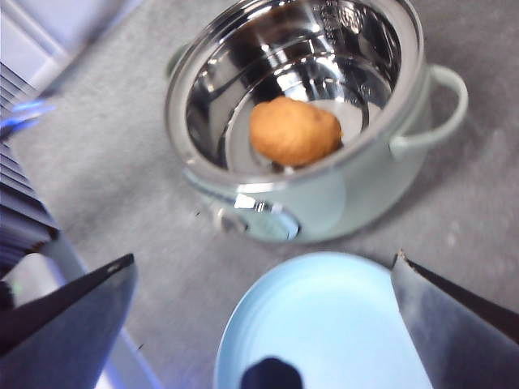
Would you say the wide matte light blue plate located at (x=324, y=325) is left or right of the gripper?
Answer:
Right
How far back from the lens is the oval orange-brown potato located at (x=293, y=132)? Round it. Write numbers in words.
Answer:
Thirty-three centimetres
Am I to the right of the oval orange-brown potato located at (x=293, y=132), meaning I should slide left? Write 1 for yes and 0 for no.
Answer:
0
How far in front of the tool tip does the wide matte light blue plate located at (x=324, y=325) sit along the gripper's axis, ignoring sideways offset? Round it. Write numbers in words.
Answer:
Sixteen centimetres
